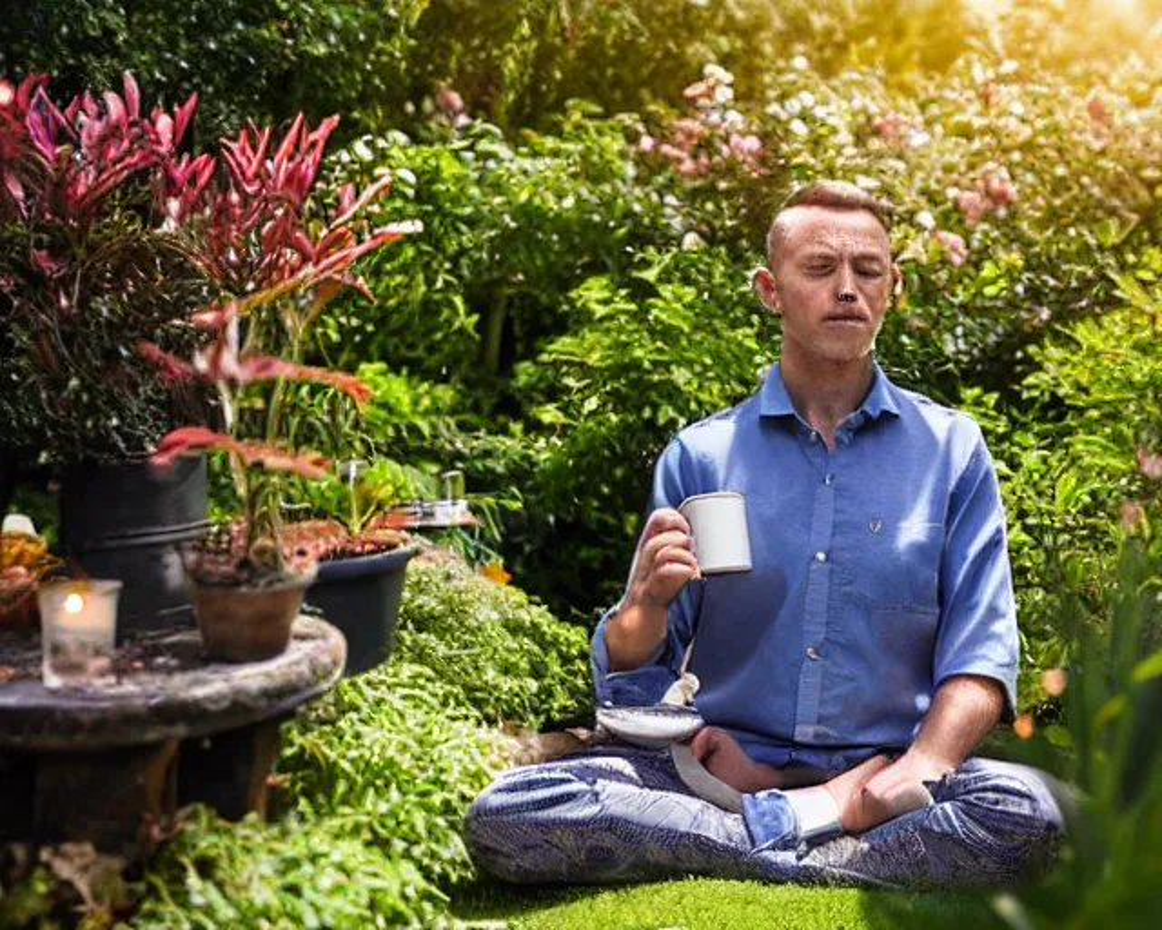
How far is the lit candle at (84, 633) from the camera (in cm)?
249.2
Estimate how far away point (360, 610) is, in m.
3.410
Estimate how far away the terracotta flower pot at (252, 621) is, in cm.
253.7
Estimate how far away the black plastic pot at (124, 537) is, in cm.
287.9
